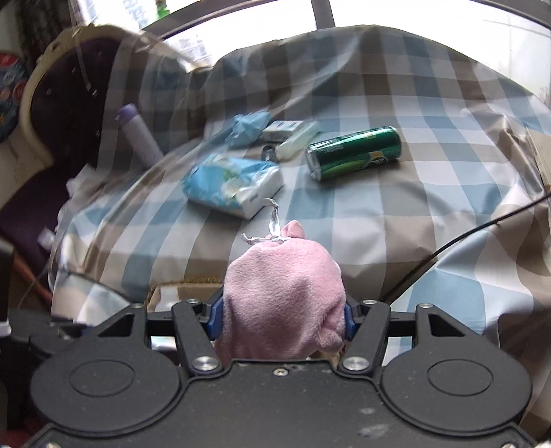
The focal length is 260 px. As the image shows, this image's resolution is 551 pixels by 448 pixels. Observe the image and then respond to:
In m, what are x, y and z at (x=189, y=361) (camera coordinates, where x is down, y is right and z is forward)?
(0.037, -0.025, 0.061)

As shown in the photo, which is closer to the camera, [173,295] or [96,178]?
[173,295]

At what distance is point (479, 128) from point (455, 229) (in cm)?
31.0

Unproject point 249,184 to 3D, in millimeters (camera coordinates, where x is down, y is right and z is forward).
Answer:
(-59, -42, 342)

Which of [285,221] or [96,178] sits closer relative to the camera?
[285,221]

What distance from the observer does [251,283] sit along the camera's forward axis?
0.117 metres

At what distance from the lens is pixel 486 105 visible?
1.297 feet

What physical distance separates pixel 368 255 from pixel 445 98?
1.542ft

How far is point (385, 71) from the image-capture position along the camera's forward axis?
48.9 cm

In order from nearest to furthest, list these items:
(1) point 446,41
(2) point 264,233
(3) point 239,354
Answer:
1. (3) point 239,354
2. (2) point 264,233
3. (1) point 446,41

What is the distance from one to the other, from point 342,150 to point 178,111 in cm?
51.5

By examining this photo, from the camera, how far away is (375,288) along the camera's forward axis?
10.53 inches

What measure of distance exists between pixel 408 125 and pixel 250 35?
64.7 centimetres

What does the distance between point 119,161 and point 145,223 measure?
391 mm

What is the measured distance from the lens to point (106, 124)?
596 millimetres

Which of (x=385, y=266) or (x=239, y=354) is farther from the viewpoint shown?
(x=385, y=266)

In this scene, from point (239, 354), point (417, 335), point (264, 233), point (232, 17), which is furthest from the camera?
point (232, 17)

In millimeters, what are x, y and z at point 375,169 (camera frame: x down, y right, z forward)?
(-86, 140, 357)

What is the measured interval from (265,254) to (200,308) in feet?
0.131

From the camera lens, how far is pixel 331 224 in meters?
0.306

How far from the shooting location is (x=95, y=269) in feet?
1.207

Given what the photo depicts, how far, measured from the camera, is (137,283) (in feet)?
1.100

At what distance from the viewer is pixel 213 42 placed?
74.3 cm
